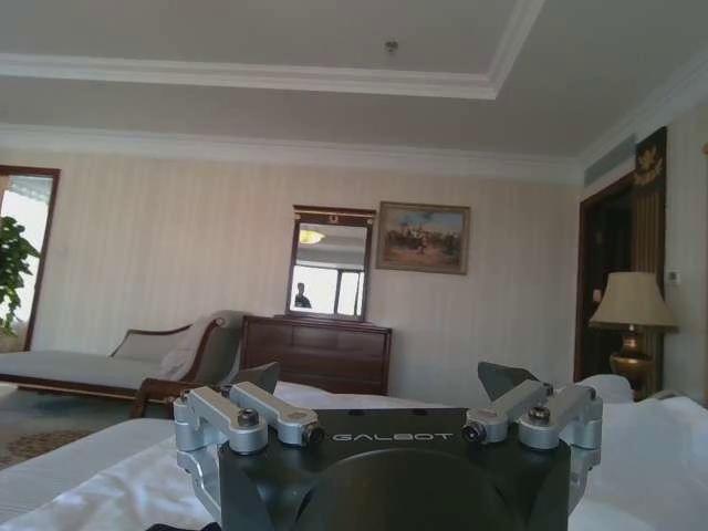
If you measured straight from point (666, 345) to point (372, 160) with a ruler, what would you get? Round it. The 3D distance between point (666, 345) and point (372, 160) comes to 2.6 m.
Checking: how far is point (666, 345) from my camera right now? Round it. Point (666, 345) is at a depth of 2.4 m.
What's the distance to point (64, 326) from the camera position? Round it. Looking through the camera, point (64, 326) is about 3.9 m away.
